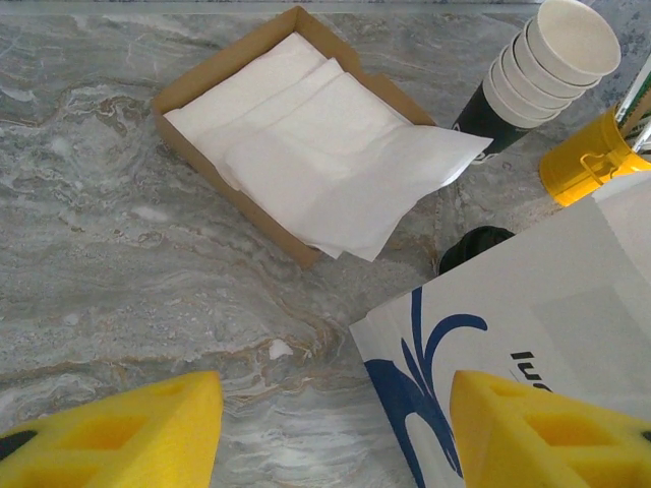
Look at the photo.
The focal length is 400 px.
Quick sanity check: the surface at (378,212) more than 77 cm out from the camera? Return a boolean.
False
How far from the camera would you say the surface at (280,393) is?
35.8 cm
The surface at (463,255) is how far from the surface at (378,212)?
12.1 cm
Is the surface at (463,255) in front of the surface at (604,211), as seen from the camera? Return a boolean.
False
From this vantage point, how far off is the surface at (137,442)?
6.1 cm
